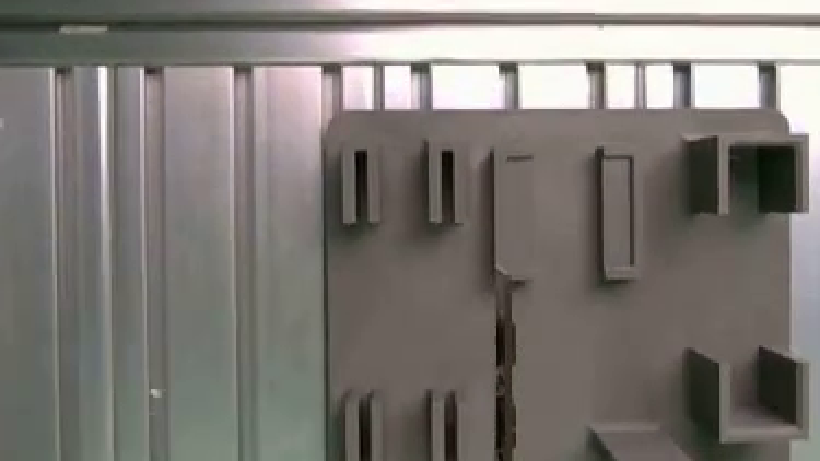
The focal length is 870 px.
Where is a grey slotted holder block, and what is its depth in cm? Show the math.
Position in the image: (637, 226)
Edges: (330, 368), (802, 364)
Span in pixels = sqrt((802 - 330)^2 + (368 - 364)^2) = 472 px
Physical span: about 20.1 cm
Depth = focal length * physical span / span in pixels = 870 * 20.1 / 472 = 37.0 cm
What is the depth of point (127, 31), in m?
0.38
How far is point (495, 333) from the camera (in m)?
0.38
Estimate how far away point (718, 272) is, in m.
0.39
